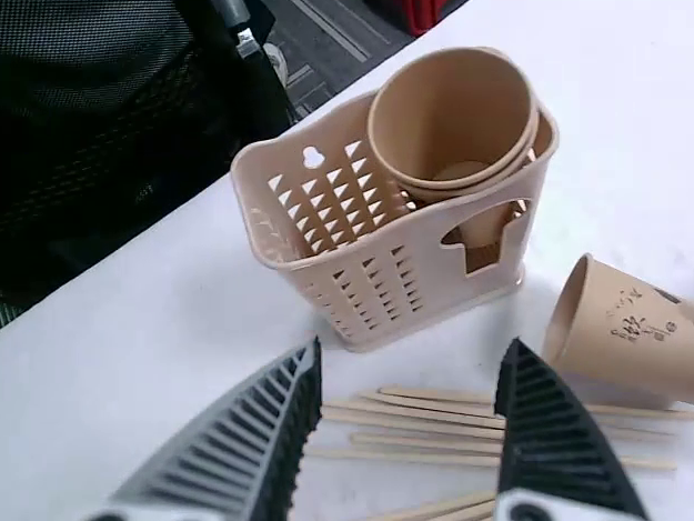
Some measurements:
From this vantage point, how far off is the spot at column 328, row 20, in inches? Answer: 57.6 inches
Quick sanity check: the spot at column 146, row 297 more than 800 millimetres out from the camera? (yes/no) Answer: No
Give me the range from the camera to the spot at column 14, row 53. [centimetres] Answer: 48.8 centimetres
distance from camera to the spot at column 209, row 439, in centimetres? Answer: 9.4 centimetres
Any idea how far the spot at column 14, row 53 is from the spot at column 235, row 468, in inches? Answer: 21.9 inches
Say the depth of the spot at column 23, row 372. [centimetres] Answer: 37.8 centimetres
